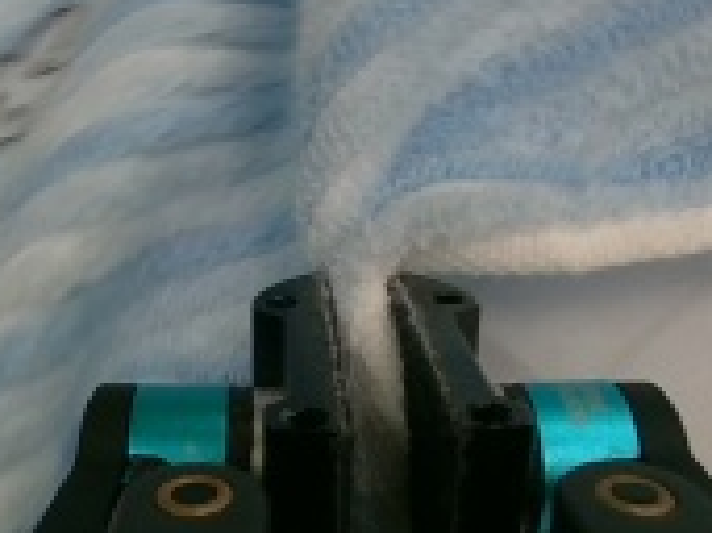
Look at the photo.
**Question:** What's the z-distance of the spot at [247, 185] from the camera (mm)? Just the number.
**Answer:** 109

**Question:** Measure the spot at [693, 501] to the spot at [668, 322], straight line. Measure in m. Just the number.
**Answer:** 0.048

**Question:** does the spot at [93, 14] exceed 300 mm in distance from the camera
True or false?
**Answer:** false

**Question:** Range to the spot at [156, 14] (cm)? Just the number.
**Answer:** 12.4

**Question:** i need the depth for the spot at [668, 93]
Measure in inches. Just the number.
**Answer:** 4.2

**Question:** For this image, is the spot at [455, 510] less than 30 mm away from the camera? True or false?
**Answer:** false

